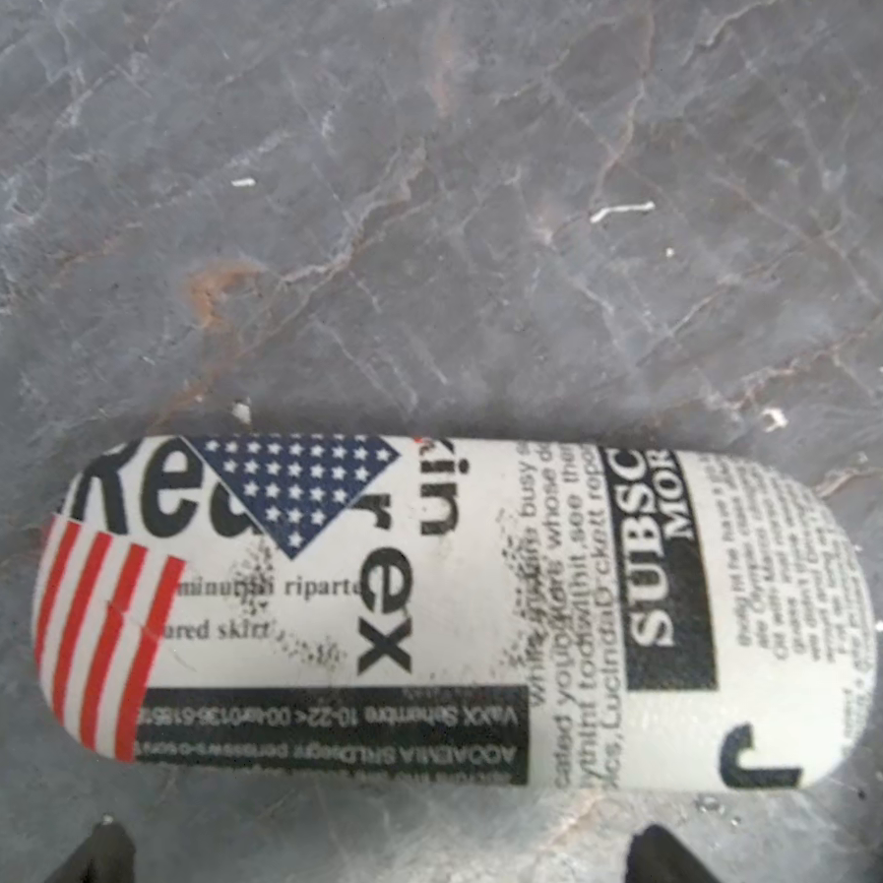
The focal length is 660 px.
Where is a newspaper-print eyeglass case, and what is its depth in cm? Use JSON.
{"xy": [448, 611], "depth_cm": 11.9}
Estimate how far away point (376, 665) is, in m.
0.118
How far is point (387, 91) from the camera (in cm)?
16.2
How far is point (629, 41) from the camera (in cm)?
16.2
